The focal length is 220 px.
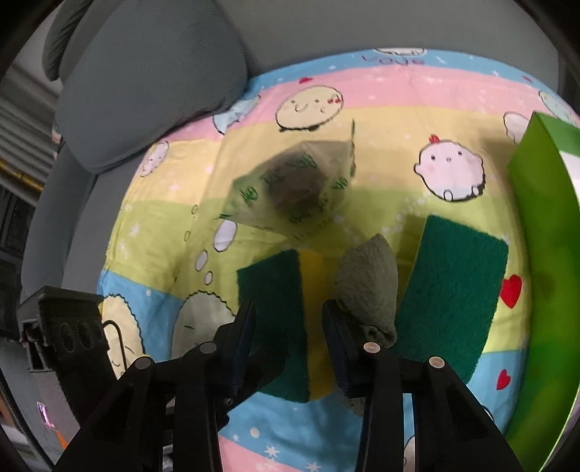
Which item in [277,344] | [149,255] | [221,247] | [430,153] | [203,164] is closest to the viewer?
[277,344]

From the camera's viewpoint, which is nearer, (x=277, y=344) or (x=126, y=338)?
(x=277, y=344)

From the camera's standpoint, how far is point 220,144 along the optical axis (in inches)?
11.76

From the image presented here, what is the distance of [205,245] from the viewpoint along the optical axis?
22.9cm

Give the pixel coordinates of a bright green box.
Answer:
(544, 254)

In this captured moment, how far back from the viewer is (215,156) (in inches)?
11.68

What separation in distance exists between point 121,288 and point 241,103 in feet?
1.176

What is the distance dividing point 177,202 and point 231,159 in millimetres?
99

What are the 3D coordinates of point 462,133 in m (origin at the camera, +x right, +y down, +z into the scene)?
(0.172, -0.114, 0.149)

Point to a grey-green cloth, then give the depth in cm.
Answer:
(370, 283), 10.6 cm

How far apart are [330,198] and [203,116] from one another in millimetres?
328

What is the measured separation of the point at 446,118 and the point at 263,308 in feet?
0.827

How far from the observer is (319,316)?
12.0cm

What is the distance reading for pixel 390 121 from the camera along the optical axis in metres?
0.188

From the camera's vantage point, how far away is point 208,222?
241mm

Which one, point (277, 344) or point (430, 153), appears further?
point (430, 153)

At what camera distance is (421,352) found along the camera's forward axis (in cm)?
9.6

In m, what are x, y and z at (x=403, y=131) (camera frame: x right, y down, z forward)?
(0.114, -0.116, 0.178)

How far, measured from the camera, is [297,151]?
0.428 feet
